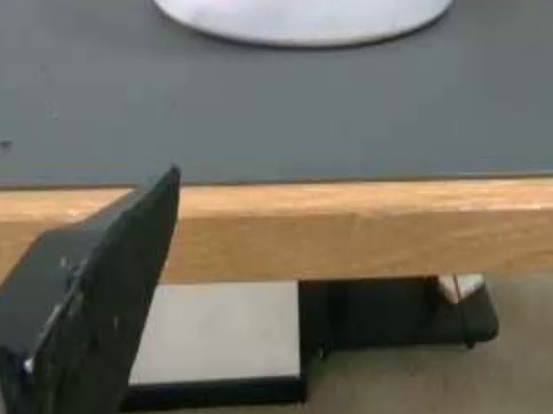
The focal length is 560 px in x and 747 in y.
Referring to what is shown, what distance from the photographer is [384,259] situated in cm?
19.1

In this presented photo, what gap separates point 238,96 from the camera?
0.243m

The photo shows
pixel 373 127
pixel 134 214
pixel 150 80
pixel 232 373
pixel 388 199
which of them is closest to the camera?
pixel 134 214

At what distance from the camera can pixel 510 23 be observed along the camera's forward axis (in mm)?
307

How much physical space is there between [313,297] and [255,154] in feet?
3.674

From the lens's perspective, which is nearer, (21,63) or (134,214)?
(134,214)

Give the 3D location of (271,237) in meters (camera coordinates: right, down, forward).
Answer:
(-0.001, 0.007, 0.189)

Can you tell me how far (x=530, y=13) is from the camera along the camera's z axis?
0.321 metres

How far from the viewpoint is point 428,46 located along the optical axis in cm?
28.1

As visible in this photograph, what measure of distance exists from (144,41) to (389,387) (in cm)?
98.5

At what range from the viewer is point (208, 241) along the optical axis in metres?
0.191

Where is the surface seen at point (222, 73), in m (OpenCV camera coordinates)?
(-0.024, -0.046, 0.261)

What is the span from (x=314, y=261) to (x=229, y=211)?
0.104 ft

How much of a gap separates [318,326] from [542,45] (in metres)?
1.022

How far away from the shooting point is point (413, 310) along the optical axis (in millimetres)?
1287

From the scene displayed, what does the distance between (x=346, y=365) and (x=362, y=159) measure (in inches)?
41.36

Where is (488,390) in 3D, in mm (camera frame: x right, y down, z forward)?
(449, 293, 1138)

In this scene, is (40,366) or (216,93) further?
(216,93)

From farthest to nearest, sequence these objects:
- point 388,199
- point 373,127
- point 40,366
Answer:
point 373,127, point 388,199, point 40,366

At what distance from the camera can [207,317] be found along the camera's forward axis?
1.191 metres

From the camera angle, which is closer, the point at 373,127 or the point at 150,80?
the point at 373,127

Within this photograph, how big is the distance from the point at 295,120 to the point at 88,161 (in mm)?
78

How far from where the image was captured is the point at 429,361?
120.6cm
